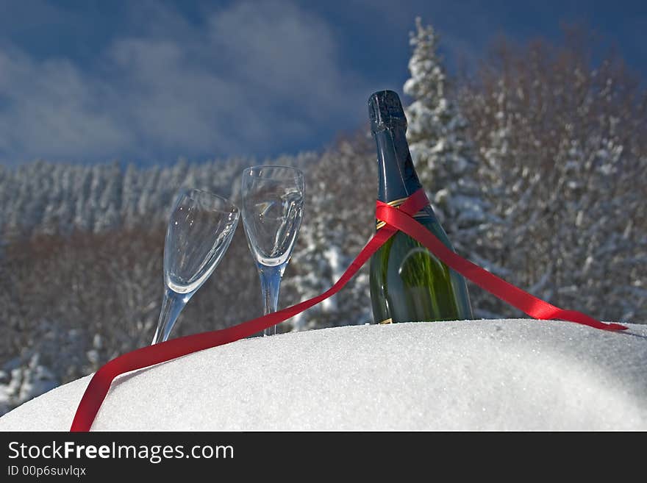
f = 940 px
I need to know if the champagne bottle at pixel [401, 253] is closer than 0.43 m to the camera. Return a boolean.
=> false
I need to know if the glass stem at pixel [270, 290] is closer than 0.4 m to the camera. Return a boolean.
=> false
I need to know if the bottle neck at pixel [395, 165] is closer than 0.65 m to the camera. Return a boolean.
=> false
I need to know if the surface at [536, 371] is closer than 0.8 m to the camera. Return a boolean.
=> true
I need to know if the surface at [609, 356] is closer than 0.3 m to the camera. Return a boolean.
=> false
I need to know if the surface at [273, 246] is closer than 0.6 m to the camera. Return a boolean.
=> false
